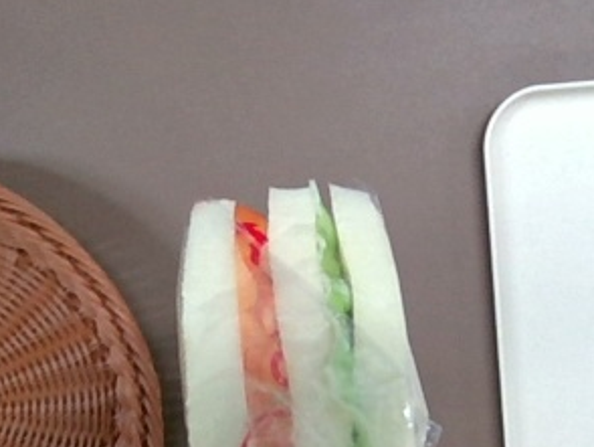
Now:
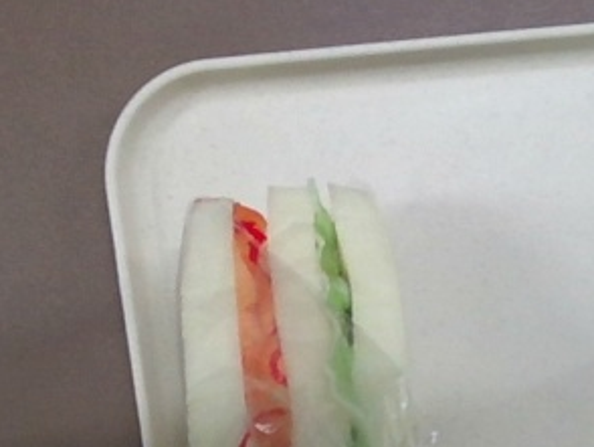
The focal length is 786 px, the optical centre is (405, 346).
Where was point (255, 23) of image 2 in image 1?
[557, 63]
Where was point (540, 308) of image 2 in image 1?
out of view
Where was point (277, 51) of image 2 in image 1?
[567, 78]
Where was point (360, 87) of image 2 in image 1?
out of view
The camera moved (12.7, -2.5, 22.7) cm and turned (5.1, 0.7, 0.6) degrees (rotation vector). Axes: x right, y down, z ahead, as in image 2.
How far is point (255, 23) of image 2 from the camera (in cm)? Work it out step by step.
Same point in image 1: (557, 63)
Lens distortion: small
With the camera's turn undone = (557, 63) rotated by (-5.1, -0.7, -0.6) degrees = (541, 139)
Shift in x = 541 - 255 = 286 px
Pixels from centre = 541 - 405 = 136 px
Depth = (focal length × move right - pixels from centre × move ahead) / shift = (786 × 12.7 - 136 × 22.7) / 286 = (9982.2 - 3087.2) / 286 = 6895 / 286 = 24.1 cm
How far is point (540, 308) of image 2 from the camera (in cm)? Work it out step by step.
Same point in image 1: out of view, so can't triangulate
Depth by eye ≈ 25.2 cm
